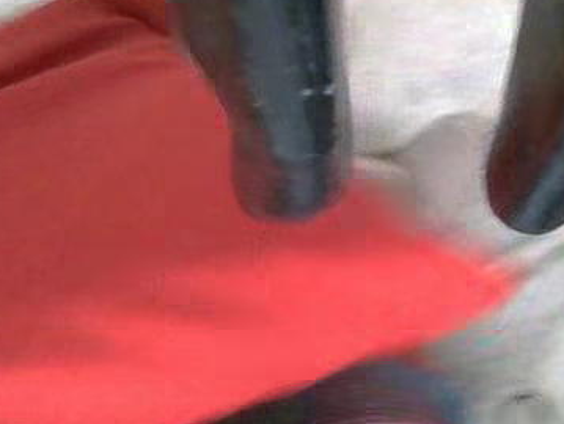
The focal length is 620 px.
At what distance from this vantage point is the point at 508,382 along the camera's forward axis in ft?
2.957

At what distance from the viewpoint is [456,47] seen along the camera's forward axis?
0.712 metres

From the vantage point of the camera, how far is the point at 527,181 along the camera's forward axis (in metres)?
0.085

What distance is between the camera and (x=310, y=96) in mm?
65

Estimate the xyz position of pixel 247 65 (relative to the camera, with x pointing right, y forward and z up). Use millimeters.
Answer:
(-3, 61, 14)

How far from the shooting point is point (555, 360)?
34.70 inches

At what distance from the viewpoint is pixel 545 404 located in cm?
91.3

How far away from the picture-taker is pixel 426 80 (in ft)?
2.398

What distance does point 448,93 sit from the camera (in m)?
0.736

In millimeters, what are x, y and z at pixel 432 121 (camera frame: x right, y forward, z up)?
(186, 751, 112)

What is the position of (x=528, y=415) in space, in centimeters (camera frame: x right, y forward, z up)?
(38.3, 92.3, -31.8)

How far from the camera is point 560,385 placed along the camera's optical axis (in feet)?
2.949
